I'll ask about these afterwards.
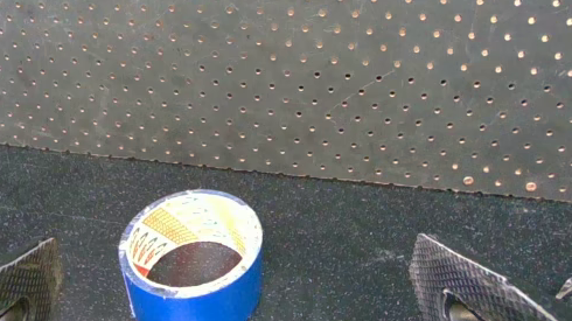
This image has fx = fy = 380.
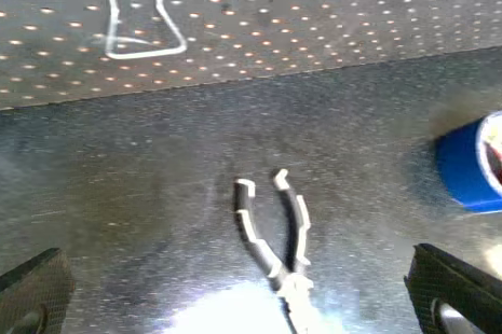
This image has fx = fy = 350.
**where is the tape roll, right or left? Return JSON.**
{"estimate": "right"}

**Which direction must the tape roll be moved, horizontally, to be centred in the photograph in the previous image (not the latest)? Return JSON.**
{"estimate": "right"}

